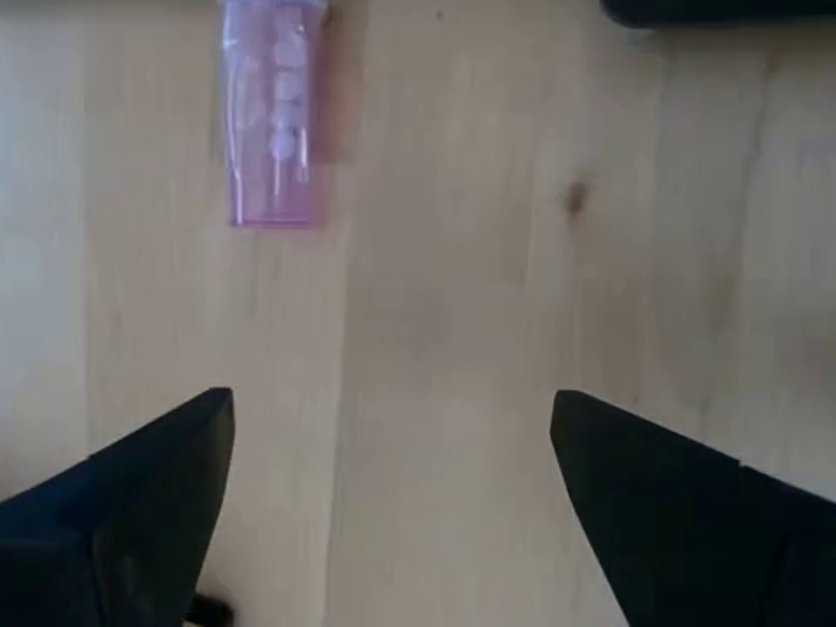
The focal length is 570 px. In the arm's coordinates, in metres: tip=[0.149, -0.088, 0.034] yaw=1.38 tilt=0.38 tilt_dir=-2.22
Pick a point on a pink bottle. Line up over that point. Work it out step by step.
Pink bottle: at (272, 26)
Where the gripper would land: (448, 344)
Error right in the picture: about -0.045 m
Error up in the picture: about 0.082 m
Picture right, in the arm's axes = (cos(yaw), sin(yaw)) = (cos(1.38), sin(1.38)) = (0.190, 0.982)
Picture up, in the arm's axes = (-sin(yaw), cos(yaw)) = (-0.982, 0.190)
Move = error right * picture right + error up * picture up = -0.045 * (0.190, 0.982) + 0.082 * (-0.982, 0.190) = (-0.089, -0.029) m
Goal = tip + move = (0.149, -0.088) + (-0.089, -0.029) = (0.060, -0.117) m
Length of the move = sqrt((-0.089)^2 + (-0.029)^2) = 0.094 m
Already lined up (within 0.02 m)? 0.094 >= 0.02, so no
